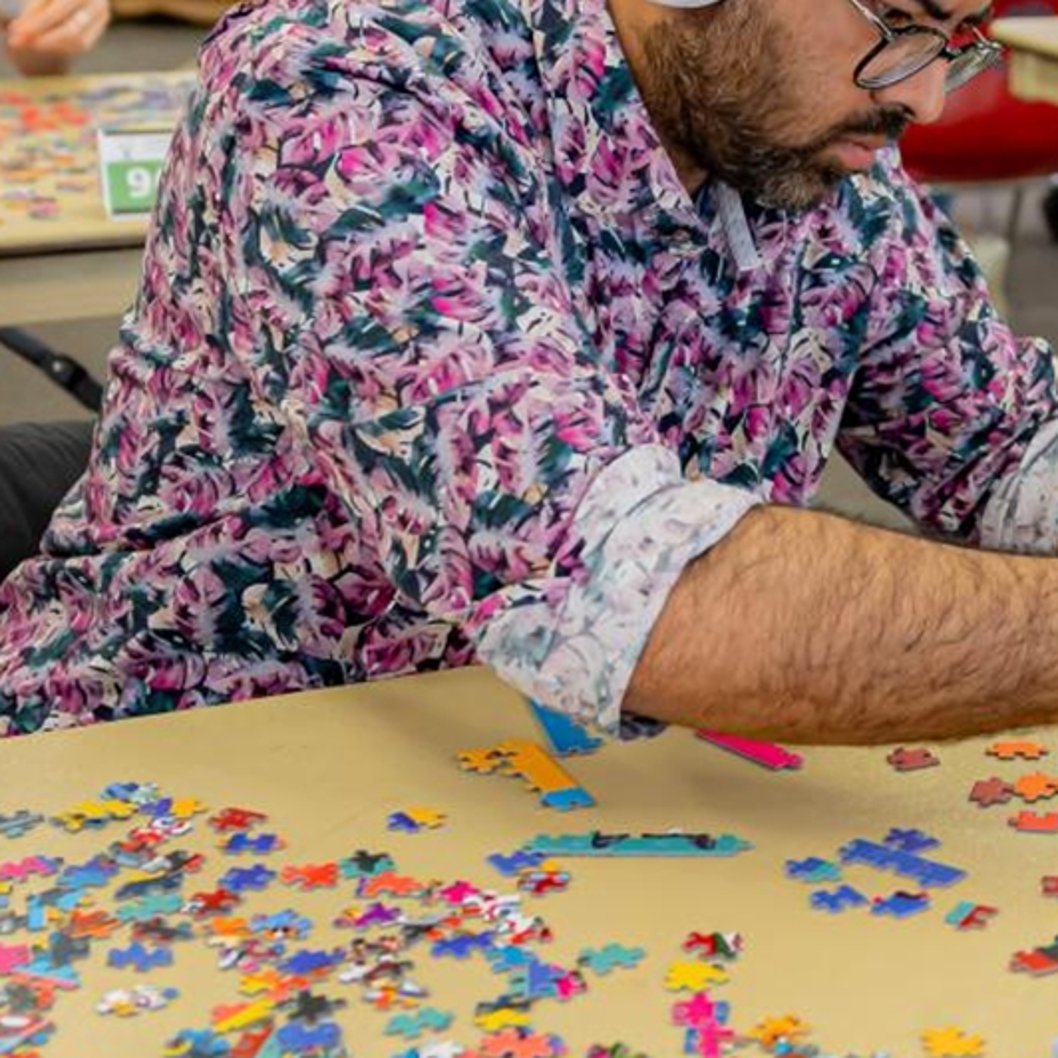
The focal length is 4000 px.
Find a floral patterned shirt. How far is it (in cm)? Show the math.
Position in the image: (488, 364)
Opposite edges: (0, 593), (975, 269)
Span in pixels = sqrt((975 - 0)^2 + (593 - 269)^2) = 1027 px
Real span: about 56.8 cm
Depth = focal length * real span / span in pixels = 4000 * 56.8 / 1027 = 221.2 cm
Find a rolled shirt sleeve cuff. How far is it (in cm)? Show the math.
Position in the image: (611, 583)
Opposite edges: (533, 697), (685, 480)
Span in pixels = sqrt((685 - 533)^2 + (697 - 480)^2) = 265 px
Real span: about 13.3 cm
Depth = focal length * real span / span in pixels = 4000 * 13.3 / 265 = 200.8 cm
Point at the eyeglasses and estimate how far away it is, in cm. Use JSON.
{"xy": [905, 42], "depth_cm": 215.2}
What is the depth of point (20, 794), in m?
2.085
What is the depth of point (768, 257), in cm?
228.8
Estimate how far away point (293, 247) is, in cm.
209.2
